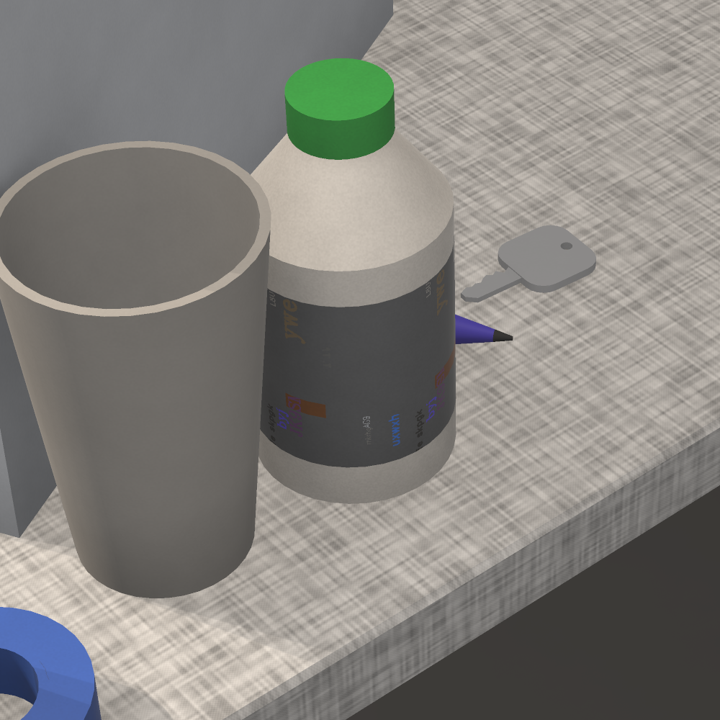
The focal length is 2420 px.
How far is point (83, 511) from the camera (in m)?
0.677
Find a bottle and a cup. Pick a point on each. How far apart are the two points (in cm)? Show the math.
Bottle: at (356, 295), depth ≈ 66.9 cm
Cup: at (147, 373), depth ≈ 62.7 cm
Gap in the image plane ≈ 5.8 cm
Depth gap = 66.9 - 62.7 = 4.2 cm
Straight-line distance = √(gap in the image plane² + depth gap²) = √(5.8² + 4.2²) = 7.2 cm
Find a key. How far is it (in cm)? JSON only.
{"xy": [536, 263], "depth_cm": 80.0}
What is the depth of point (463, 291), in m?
0.792
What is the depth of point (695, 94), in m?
0.876
